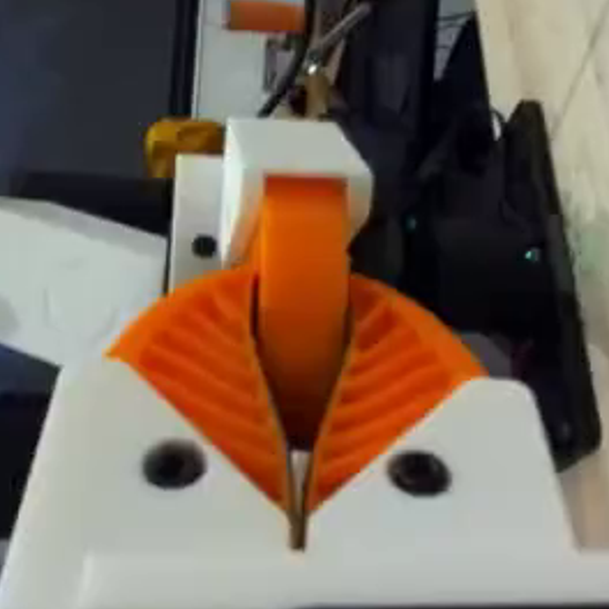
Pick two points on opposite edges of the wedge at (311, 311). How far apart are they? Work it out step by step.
Actual span ≈ 1.7 cm
Edge pixels: (254, 313), (348, 310)
Apparent span = √((348 − 254)² + (313 − 310)²) = 94 px
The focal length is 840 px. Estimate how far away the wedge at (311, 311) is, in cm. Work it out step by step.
Depth = focal length × actual span / apparent span = 840 × 1.7 / 94 = 15.2 cm
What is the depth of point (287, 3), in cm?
167.3
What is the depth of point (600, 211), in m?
0.382
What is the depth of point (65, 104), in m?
1.676
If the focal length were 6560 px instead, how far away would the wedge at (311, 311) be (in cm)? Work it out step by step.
Depth = focal length × actual span / apparent span = 6560 × 1.7 / 94 = 118.6 cm
